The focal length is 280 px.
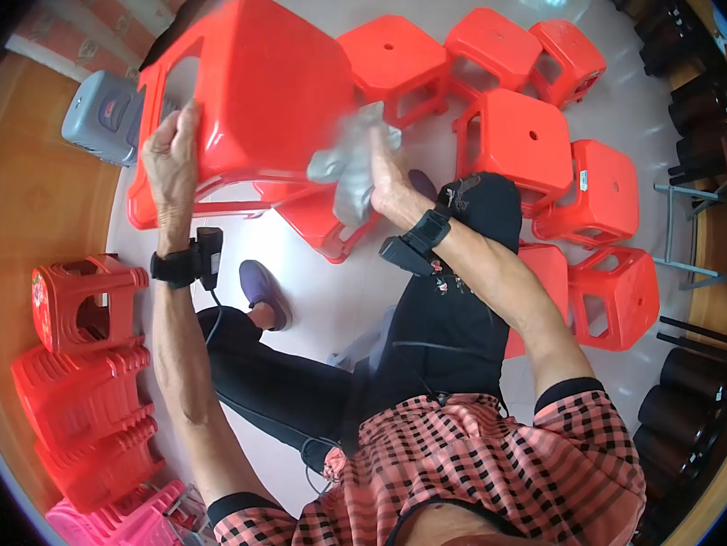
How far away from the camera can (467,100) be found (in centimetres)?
75.0

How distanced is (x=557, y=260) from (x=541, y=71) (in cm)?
90.5

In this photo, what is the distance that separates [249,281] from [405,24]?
0.91 m

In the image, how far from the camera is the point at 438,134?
839 mm

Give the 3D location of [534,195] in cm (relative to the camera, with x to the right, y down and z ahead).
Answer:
(51.1, -22.9, 69.9)

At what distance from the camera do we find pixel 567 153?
530mm

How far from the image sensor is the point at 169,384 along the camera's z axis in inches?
8.65

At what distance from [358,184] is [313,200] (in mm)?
199

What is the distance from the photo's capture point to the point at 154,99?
0.831 feet

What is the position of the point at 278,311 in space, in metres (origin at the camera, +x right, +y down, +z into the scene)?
(-0.256, 0.117, 0.805)

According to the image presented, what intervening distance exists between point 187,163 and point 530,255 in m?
0.64

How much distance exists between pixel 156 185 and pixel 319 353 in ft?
2.40

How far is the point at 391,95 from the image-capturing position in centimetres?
59.6

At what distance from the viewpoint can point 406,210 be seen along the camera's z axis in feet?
1.09

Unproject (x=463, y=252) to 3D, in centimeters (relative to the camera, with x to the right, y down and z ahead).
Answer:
(12.0, -2.4, 32.0)

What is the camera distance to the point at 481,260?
311 millimetres

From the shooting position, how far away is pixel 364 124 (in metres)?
0.33

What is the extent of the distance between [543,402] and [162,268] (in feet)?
1.29
